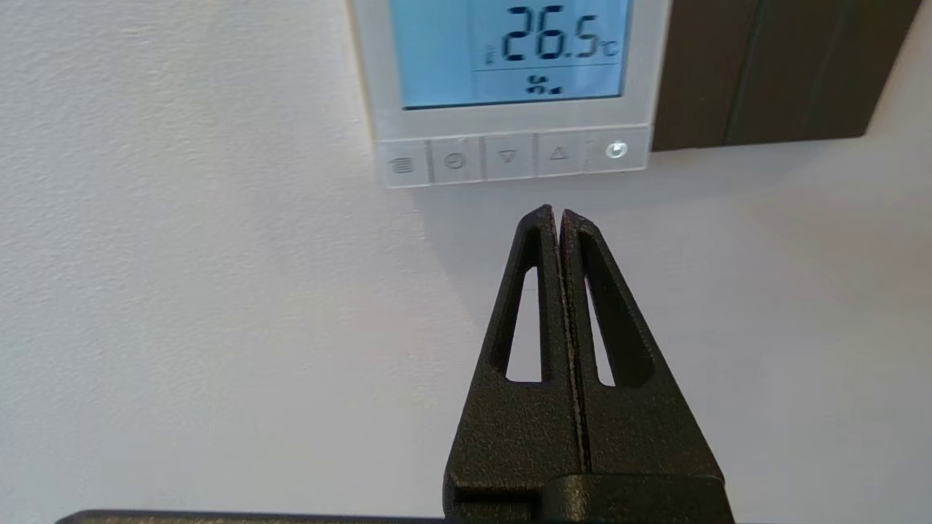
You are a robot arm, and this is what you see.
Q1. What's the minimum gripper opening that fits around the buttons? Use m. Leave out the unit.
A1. 0.014

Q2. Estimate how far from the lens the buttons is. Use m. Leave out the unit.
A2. 0.155

